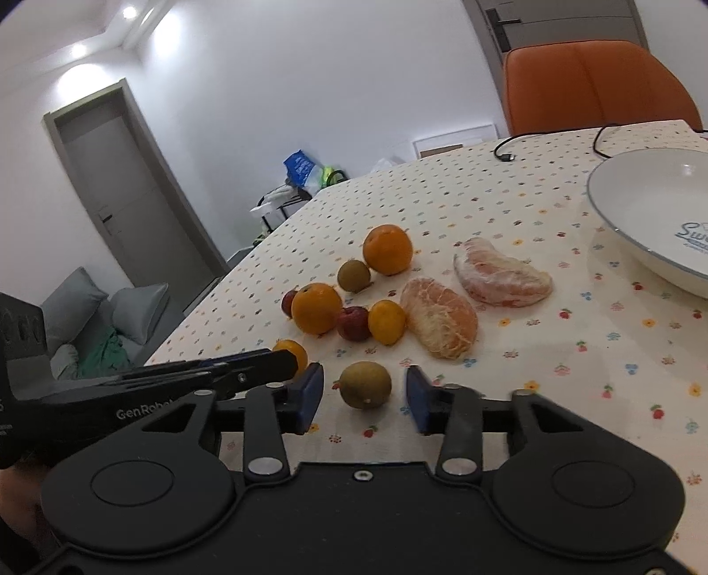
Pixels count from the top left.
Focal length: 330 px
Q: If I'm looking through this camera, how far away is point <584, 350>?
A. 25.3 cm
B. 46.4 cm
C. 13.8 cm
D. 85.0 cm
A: C
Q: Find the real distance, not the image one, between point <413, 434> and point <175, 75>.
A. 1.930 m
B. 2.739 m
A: B
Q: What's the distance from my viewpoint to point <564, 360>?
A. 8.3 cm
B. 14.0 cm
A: B
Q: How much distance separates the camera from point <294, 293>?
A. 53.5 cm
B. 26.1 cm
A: B
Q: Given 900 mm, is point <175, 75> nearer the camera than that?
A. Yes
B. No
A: B
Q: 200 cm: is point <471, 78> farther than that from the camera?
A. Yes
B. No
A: B
